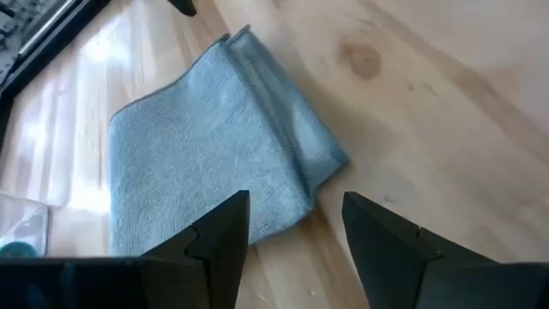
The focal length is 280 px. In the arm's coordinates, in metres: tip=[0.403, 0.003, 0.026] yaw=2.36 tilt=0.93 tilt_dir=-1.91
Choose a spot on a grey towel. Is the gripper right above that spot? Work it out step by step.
Grey towel: pixel (226, 134)
Going straight down, the gripper lands at: (334, 223)
Gap right in the image ≈ -0.063 m
Gap up in the image ≈ 0.063 m
Image right, in the arm's axes = (cos(yaw), sin(yaw)) = (cos(2.36), sin(2.36)) = (-0.710, 0.704)
Image up, in the arm's axes = (-sin(yaw), cos(yaw)) = (-0.704, -0.710)
Move = gap right × image right + gap up × image up = -0.063 × (-0.710, 0.704) + 0.063 × (-0.704, -0.710) = (0.000, -0.089) m
New position = tip + move = (0.403, 0.003) + (0.000, -0.089) = (0.403, -0.086) m
Length of the move = √(0.000² + (-0.089)²) = 0.089 m
Lined up (within 0.02 m)? 0.089 ≥ 0.02, so no
